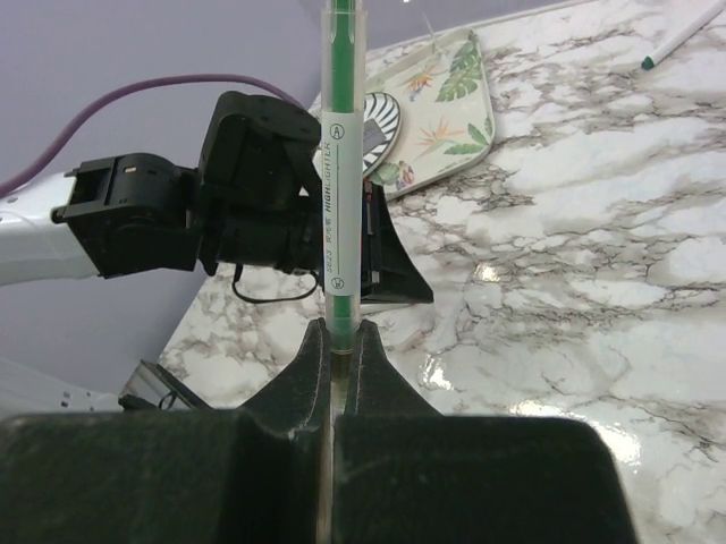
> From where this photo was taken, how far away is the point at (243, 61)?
Somewhere near 827 mm.
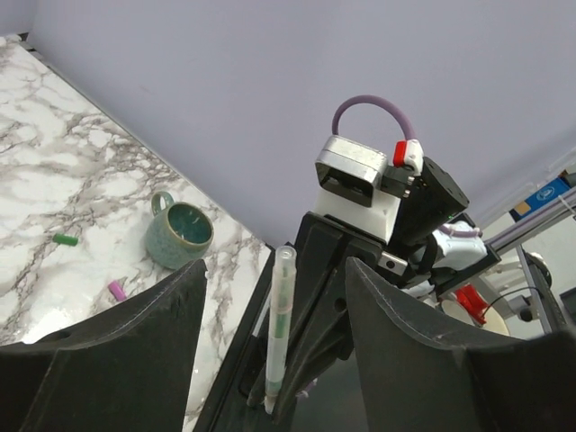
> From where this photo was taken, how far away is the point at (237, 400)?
Somewhere near 558 mm.
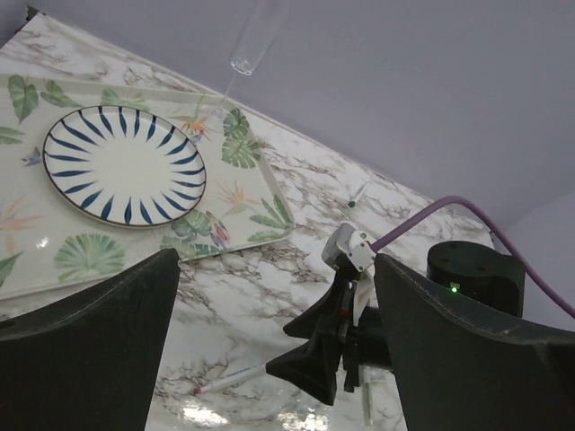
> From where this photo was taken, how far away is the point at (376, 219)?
Somewhere near 733 mm.
